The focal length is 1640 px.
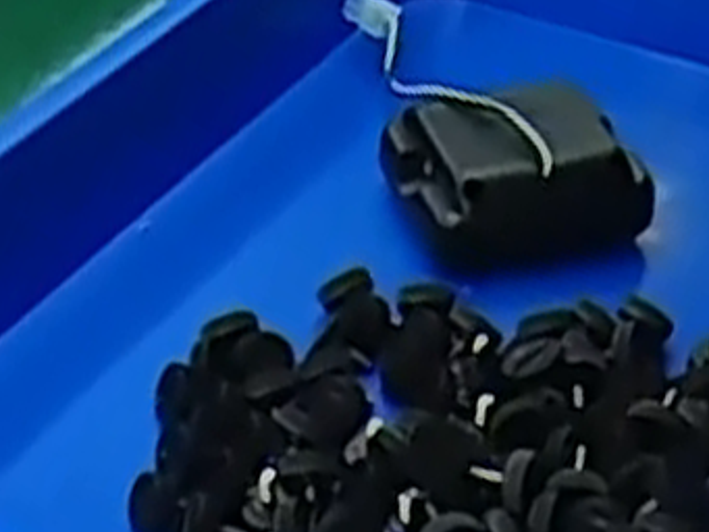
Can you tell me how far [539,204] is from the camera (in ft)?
1.612

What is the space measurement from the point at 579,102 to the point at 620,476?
14.3 cm

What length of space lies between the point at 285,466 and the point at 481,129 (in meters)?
0.146

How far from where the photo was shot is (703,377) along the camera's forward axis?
0.453 m

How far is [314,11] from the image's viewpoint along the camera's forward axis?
0.595m

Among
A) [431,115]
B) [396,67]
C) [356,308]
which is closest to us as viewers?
[356,308]

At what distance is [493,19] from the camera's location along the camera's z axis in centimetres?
61.3

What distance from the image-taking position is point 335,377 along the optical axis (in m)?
0.436

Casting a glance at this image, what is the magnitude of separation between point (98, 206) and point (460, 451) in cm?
25.2

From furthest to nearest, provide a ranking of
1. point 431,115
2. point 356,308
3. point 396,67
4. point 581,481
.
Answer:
point 396,67, point 431,115, point 356,308, point 581,481

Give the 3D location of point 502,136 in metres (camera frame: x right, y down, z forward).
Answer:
(0.045, -0.040, 0.503)

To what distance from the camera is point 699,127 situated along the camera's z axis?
1.814 ft

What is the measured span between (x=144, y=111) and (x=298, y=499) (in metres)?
0.235

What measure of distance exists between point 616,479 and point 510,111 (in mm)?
138

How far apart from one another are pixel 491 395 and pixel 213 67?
0.221 meters

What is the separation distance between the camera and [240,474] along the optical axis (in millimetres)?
411

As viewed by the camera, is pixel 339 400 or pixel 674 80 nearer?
pixel 339 400

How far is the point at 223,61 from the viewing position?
599mm

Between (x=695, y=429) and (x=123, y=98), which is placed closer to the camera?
(x=695, y=429)

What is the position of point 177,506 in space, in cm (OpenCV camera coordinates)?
(-4.4, 6.0, 40.6)

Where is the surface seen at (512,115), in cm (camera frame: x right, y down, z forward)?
(4.8, -4.5, 49.4)

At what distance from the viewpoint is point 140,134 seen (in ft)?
1.988
